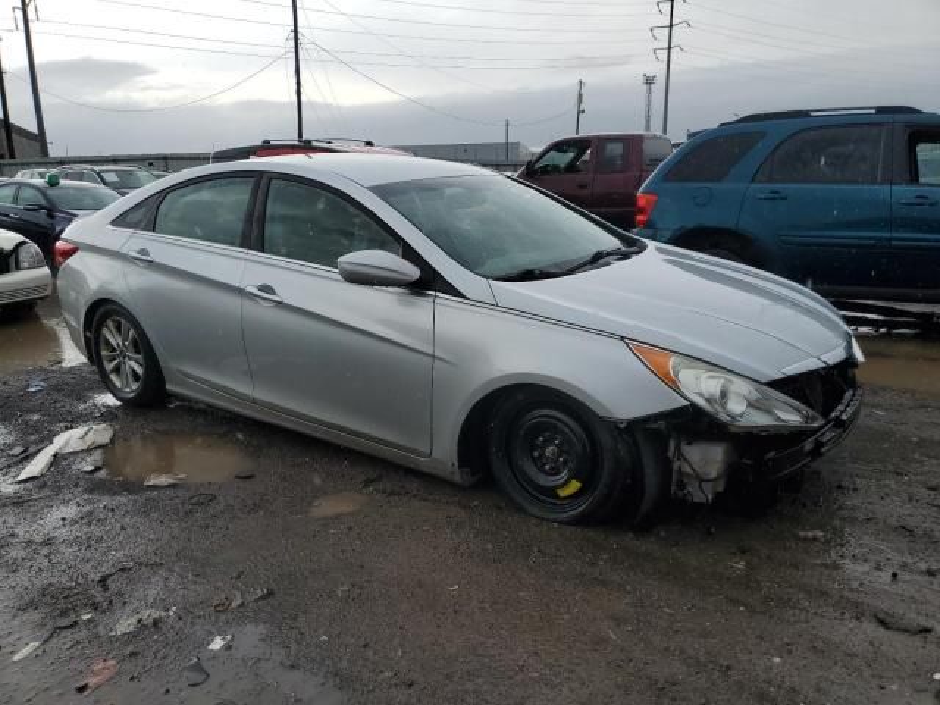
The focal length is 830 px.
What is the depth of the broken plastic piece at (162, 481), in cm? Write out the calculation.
Endpoints: (144, 480), (184, 480)
Physical span ≈ 20.8 cm
Span in the image = 184 − 144 = 40 px
Depth = focal length × physical span ÷ span in the image = 830 × 20.8 ÷ 40 = 431.6 cm
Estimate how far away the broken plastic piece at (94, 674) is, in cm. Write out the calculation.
Endpoints: (76, 692), (114, 660)
Physical span ≈ 16.1 cm
Span in the image = √((114 − 76)² + (692 − 660)²) = 50 px
Depth = focal length × physical span ÷ span in the image = 830 × 16.1 ÷ 50 = 267.3 cm
